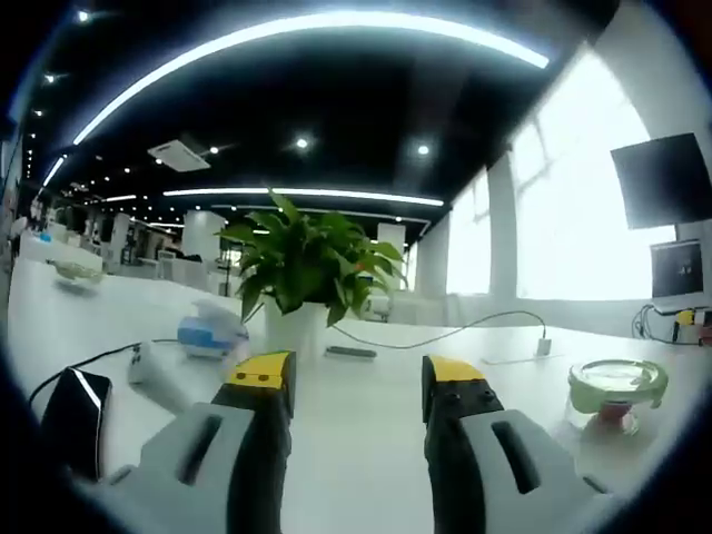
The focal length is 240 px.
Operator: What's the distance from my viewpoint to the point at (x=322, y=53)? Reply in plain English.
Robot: I'd estimate 1.56 metres.
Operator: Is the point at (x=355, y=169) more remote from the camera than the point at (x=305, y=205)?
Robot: No.
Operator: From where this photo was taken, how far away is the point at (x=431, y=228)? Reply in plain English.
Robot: Estimated at 5.60 metres.
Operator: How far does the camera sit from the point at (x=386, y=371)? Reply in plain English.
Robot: Approximately 0.44 metres.
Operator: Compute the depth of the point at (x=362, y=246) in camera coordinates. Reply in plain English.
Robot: I'd say 0.45 metres.
